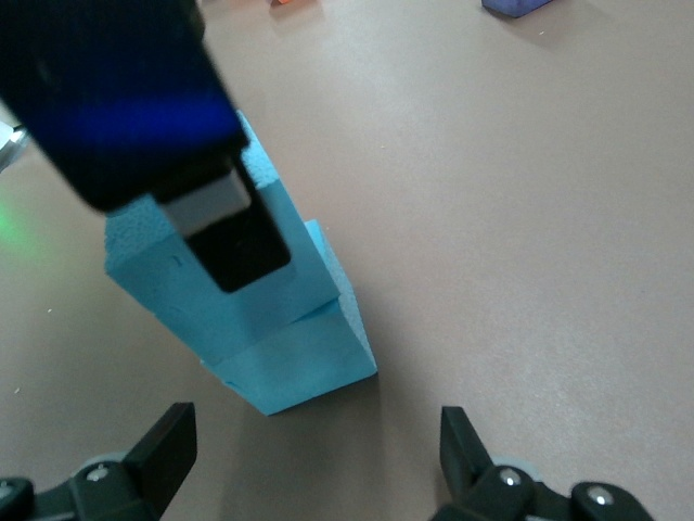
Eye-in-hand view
1. How far does the blue block at (x=319, y=355) lie from the point of view of this shot? [cm]
Somewhere near 18.9 centimeters.
2. Could you tell me the side and height adjustment to line the gripper up with the blue block at (x=319, y=355)? [cm]
Move 0.3 centimeters left and 1.5 centimeters up.
